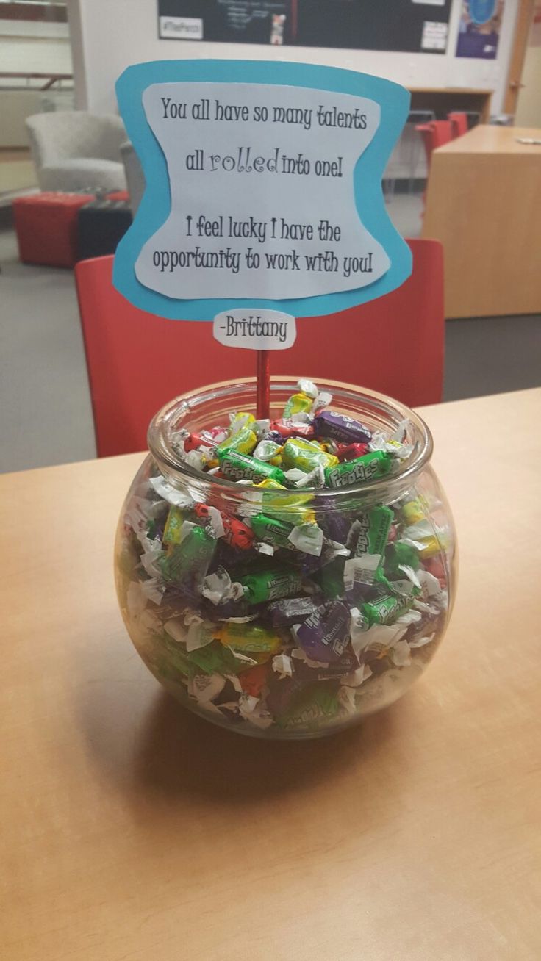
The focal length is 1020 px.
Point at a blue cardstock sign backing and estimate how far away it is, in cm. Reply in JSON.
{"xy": [162, 192], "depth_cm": 51.3}
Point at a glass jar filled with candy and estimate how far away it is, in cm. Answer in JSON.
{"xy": [287, 556], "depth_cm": 48.7}
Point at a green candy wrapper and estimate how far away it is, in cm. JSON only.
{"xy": [249, 468], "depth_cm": 51.1}
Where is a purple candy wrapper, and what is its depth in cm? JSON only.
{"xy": [325, 632], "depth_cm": 48.2}
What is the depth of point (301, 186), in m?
0.518
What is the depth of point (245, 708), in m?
0.503
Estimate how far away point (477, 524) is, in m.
0.720
